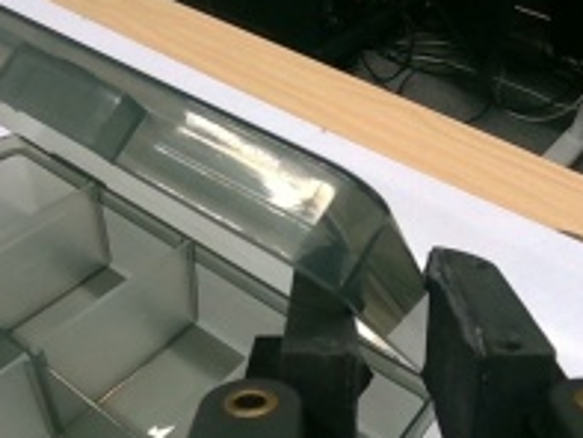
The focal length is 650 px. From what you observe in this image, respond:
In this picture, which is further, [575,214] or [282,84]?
[282,84]

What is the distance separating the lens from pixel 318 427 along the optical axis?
0.074 meters

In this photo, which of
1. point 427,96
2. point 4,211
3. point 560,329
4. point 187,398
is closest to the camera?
point 187,398

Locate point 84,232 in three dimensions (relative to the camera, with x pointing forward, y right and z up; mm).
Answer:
(250, -78, -5)

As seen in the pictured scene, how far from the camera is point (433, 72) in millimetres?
1821

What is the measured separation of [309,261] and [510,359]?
0.027m

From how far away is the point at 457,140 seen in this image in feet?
1.335

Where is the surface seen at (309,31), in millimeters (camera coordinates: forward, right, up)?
(1603, 48, 455)

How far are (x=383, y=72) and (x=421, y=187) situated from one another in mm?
1532

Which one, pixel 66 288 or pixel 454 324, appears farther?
pixel 66 288

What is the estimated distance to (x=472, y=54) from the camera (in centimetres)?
181.5

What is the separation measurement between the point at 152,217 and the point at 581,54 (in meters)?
1.791

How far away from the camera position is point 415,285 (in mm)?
93

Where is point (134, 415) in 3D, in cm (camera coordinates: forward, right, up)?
(21.5, -5.2, -6.6)

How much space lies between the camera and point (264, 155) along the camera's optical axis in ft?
0.268

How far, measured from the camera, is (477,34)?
68.98 inches

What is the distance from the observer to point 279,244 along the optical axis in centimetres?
8.2

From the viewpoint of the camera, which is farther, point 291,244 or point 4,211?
point 4,211

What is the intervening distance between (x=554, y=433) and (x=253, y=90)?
39.1 centimetres

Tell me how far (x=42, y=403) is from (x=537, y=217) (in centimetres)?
27.1

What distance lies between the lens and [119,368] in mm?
220

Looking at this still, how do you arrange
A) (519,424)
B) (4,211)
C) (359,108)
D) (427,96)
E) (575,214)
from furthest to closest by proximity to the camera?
(427,96), (359,108), (575,214), (4,211), (519,424)

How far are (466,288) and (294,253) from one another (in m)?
0.026
